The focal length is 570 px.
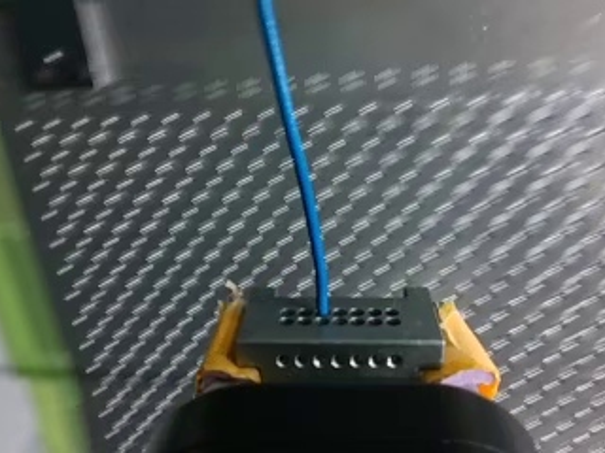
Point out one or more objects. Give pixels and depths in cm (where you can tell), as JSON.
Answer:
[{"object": "blue cable", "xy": [295, 161]}, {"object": "black connector", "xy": [341, 342], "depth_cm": 10.9}]

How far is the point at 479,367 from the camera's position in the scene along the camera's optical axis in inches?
4.36

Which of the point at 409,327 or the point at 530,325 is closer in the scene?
the point at 409,327

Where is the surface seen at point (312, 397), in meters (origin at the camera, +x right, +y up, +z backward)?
(0.001, -0.024, -0.081)

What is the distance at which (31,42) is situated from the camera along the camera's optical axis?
1.142 feet

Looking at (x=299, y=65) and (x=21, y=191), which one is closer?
(x=299, y=65)

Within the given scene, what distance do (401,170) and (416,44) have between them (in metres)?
0.069

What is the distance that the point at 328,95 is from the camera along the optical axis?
323 mm

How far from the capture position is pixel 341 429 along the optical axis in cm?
7.6

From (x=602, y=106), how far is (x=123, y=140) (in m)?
0.275

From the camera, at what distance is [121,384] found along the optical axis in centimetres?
42.7

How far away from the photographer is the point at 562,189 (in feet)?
1.024

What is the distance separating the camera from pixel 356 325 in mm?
114

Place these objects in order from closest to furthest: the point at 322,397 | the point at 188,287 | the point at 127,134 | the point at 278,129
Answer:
the point at 322,397 → the point at 278,129 → the point at 127,134 → the point at 188,287

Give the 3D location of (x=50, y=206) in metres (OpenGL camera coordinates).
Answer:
(-0.167, 0.013, -0.388)

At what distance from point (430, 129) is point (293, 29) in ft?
0.304

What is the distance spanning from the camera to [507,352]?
35.2 cm
